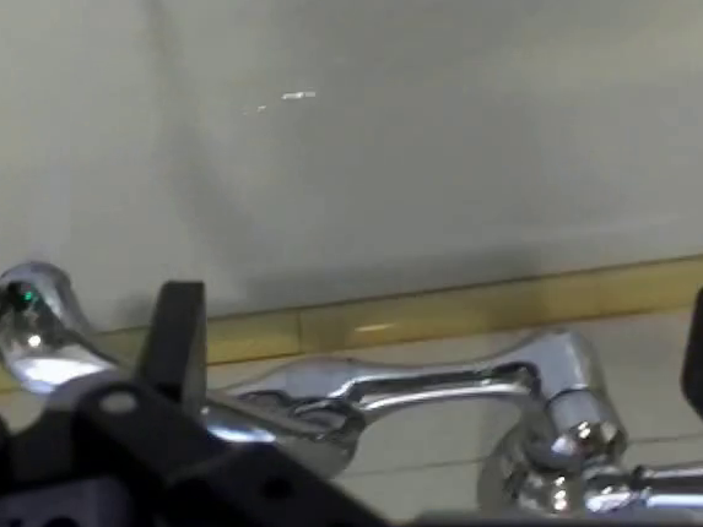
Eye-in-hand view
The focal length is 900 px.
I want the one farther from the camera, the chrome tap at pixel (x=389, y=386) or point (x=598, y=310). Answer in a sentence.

Point (x=598, y=310), it's more distant.

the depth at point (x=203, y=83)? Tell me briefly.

About 61.9 cm from the camera.

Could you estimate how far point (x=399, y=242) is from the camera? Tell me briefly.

56.4 cm from the camera.

